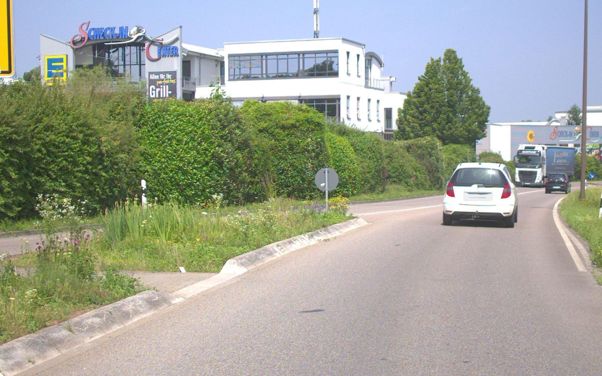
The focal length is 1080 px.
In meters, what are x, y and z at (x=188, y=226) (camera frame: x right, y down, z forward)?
(-1.84, 0.62, 17.62)

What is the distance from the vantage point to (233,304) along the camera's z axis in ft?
38.2

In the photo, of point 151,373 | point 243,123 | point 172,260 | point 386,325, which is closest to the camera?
point 151,373

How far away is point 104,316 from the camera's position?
10170 millimetres

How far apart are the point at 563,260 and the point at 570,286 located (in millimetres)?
3906

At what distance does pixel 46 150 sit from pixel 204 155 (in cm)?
837

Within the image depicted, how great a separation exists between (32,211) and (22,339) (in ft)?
61.4

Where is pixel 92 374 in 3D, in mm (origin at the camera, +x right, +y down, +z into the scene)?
(-1557, 1384, 8067)

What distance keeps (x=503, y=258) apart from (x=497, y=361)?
28.9ft

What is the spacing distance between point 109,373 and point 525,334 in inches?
149

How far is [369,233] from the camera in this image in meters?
22.0

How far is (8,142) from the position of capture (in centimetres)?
2513

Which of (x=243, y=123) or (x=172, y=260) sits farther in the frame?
(x=243, y=123)

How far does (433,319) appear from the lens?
35.0 feet

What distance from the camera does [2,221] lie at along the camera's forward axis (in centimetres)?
2450

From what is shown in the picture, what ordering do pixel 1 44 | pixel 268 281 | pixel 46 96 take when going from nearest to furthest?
pixel 1 44 < pixel 268 281 < pixel 46 96

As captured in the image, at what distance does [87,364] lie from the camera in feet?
27.6

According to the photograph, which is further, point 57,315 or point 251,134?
point 251,134

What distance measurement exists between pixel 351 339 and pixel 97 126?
20036mm

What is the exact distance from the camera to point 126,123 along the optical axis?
30384mm

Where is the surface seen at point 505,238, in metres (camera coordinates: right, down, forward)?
(4.08, 0.99, 21.50)

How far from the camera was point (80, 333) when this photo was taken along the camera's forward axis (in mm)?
9487

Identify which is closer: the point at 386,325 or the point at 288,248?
the point at 386,325
